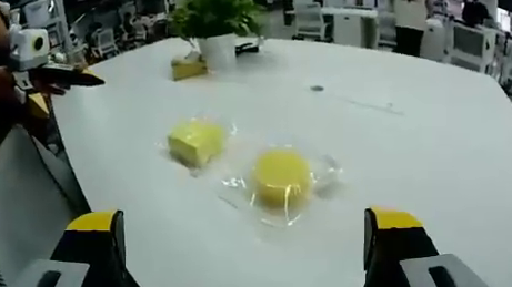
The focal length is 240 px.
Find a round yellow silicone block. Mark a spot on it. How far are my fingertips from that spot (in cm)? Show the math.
Where the fingertips would meet: at (262, 205), depth ≈ 12.8 cm
Round yellow silicone block: at (281, 172), depth ≈ 30.9 cm
Ahead = object depth − fingertip depth = 30.9 − 12.8 = 18.1 cm
Right of the fingertips ≈ 4.1 cm
Down from the fingertips ≈ 2.9 cm
Distance = √(ahead² + right² + down²) = √(18.1² + 4.1² + 2.9²) = 18.8 cm
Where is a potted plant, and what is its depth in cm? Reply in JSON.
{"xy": [217, 14], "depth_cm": 79.4}
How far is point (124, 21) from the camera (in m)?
4.857
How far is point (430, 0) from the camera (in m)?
1.754
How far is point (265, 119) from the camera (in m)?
0.512
